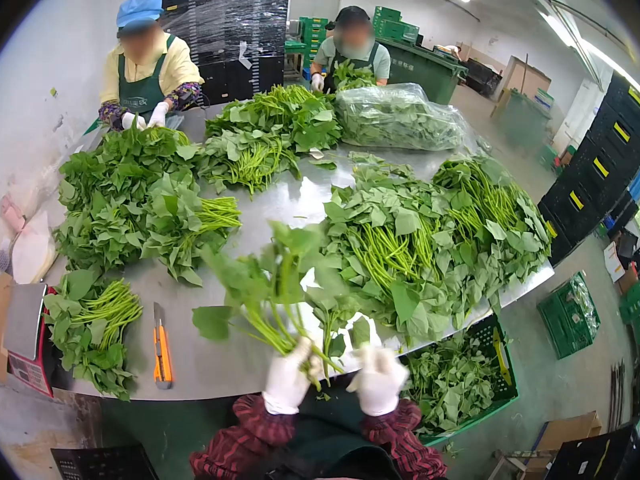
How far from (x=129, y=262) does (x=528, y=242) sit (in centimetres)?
106.1

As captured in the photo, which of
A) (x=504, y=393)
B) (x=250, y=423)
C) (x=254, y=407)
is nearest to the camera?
(x=250, y=423)

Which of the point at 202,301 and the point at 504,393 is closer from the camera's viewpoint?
the point at 202,301

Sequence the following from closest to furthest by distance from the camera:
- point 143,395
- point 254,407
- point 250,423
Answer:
point 250,423 → point 254,407 → point 143,395

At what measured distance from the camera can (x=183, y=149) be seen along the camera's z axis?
65.8 centimetres

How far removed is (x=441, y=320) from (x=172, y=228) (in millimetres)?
634

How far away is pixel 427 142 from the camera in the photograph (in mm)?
916

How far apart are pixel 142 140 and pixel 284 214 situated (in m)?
0.502

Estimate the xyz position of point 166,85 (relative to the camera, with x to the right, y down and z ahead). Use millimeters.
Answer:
(-732, -754, 836)

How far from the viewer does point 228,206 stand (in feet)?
1.964

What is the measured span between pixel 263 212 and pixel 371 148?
21.03 inches

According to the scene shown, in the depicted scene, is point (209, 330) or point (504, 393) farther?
point (504, 393)

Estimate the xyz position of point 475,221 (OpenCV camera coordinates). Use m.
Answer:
(0.380, -0.051, 0.515)

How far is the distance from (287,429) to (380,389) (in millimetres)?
158

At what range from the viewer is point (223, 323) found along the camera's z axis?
0.340 metres

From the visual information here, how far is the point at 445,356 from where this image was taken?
0.742 m

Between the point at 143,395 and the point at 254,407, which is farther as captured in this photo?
the point at 143,395

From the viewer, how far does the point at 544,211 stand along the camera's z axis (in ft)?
3.628

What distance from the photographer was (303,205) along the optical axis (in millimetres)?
762

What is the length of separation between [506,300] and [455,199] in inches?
14.35

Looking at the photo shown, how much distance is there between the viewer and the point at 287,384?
1.009ft

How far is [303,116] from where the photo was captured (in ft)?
2.384

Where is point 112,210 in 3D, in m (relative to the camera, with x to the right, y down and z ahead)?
(-0.572, -0.091, 0.494)
